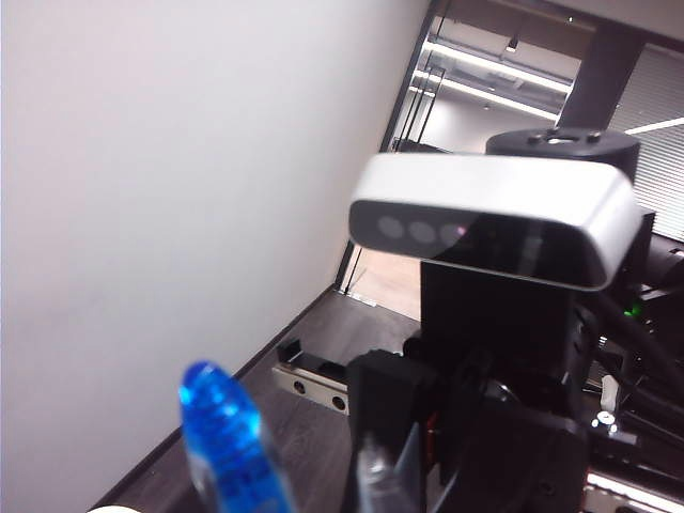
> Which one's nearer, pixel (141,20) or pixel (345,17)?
pixel (141,20)
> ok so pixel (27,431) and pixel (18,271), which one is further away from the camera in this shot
pixel (27,431)
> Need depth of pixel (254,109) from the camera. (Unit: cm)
110.5 cm
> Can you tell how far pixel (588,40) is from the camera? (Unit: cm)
246.4 cm
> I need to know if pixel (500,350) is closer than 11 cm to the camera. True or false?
false
